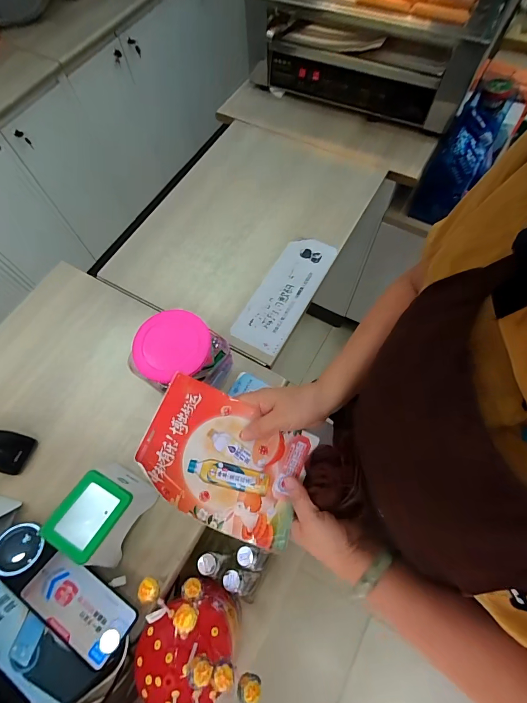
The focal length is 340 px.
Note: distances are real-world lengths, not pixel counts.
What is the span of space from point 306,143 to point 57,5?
1.250 meters

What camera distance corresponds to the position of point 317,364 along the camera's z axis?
159.7 centimetres

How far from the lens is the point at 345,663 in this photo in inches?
62.29

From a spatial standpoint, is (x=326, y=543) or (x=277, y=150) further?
(x=277, y=150)

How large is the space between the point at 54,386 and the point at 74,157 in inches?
50.23

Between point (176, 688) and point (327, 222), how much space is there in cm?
85.2

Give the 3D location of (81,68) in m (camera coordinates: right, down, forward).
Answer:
(-0.666, -1.033, 1.235)

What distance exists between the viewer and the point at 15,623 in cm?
44.7

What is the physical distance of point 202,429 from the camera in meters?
0.430

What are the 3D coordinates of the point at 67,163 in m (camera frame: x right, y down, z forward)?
(-0.846, -0.811, 1.455)

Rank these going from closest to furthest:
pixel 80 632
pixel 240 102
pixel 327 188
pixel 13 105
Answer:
pixel 80 632, pixel 327 188, pixel 240 102, pixel 13 105

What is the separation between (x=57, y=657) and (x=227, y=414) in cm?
38.3

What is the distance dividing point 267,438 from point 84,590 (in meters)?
0.344

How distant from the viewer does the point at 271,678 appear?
4.809 feet

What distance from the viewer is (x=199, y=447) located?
426 millimetres

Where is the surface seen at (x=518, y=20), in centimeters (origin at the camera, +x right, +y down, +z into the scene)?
(76.7, -99.8, 105.8)

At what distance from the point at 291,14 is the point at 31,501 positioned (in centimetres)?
123.6

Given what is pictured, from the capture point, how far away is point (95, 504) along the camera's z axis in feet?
1.791

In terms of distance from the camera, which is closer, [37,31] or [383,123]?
[383,123]

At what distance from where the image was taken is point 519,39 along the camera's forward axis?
105.6cm

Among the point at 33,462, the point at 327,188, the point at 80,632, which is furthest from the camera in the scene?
the point at 327,188

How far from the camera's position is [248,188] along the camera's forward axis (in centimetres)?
84.0

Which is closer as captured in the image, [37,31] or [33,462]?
[33,462]
